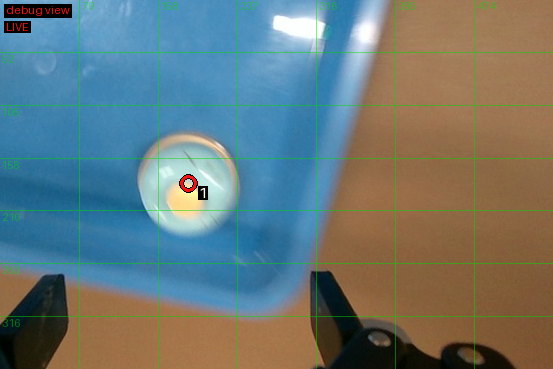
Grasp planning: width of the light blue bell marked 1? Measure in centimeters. approx. 6.1cm
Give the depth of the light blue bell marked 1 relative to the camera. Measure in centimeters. approx. 24.1cm
